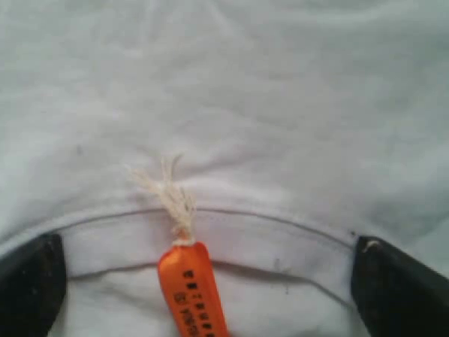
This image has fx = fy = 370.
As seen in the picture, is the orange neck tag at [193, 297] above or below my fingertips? Below
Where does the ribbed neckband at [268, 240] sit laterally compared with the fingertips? 18 millimetres to the right
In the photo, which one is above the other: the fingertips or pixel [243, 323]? The fingertips
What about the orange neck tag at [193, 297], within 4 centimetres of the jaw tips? Yes
